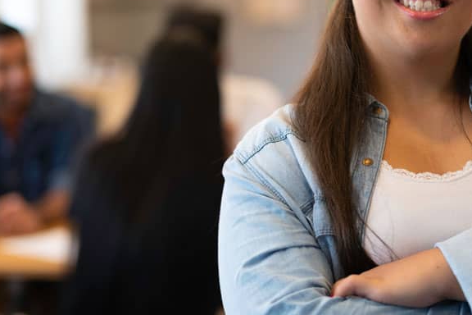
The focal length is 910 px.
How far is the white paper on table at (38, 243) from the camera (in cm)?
293.4
